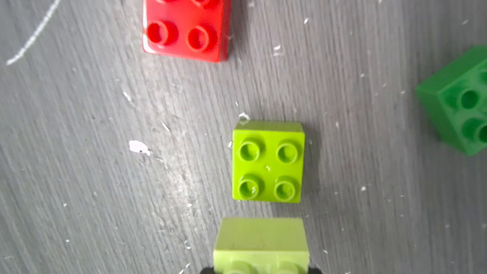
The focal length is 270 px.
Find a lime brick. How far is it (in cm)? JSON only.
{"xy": [267, 163], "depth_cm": 11.9}
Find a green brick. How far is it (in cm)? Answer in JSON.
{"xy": [478, 100], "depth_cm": 10.6}
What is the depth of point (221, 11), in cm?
10.6
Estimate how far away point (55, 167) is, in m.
0.14
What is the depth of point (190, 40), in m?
0.10
